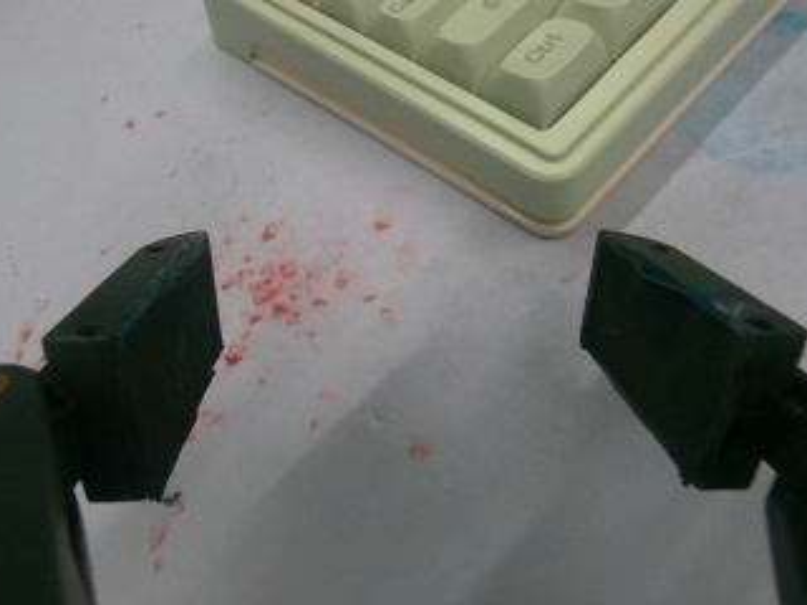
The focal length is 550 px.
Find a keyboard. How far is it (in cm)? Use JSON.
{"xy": [523, 94], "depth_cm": 11.3}
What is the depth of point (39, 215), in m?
0.18
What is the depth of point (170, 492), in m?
0.12
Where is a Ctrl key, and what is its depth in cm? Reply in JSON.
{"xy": [553, 66], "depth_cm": 11.1}
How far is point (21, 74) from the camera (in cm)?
22.9
